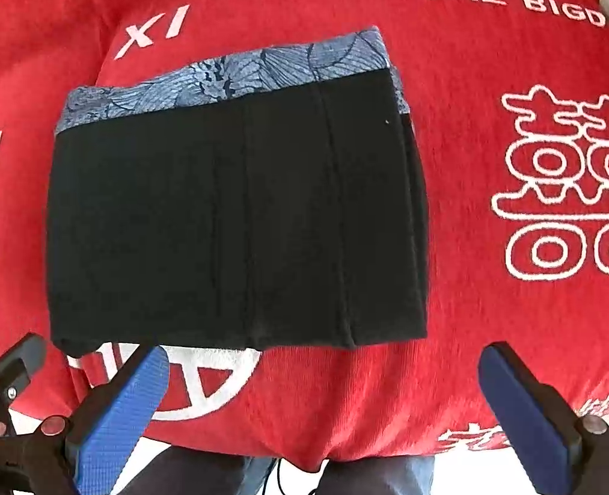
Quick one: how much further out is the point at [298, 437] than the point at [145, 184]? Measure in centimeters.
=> 5.7
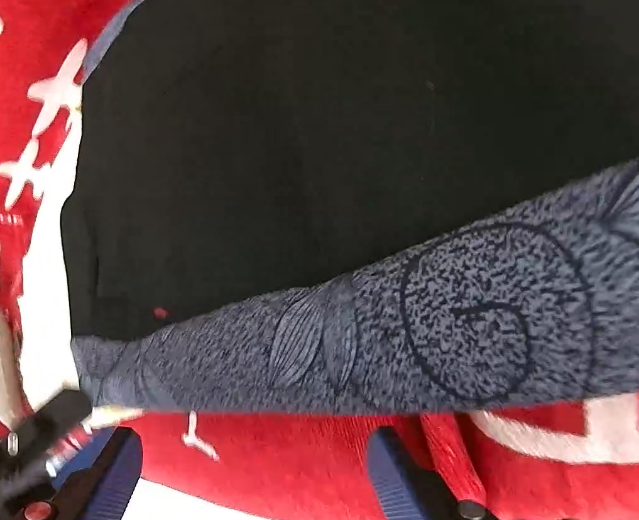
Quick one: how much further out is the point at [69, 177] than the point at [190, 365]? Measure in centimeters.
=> 19.6
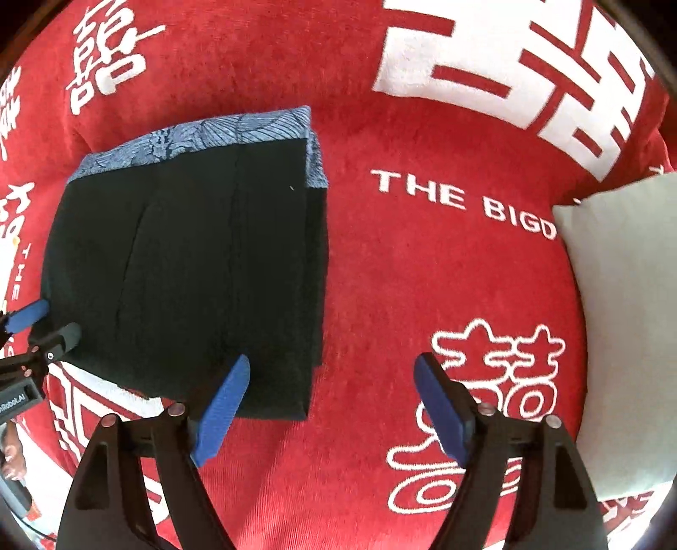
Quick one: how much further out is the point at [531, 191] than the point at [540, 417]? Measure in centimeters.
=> 5.9
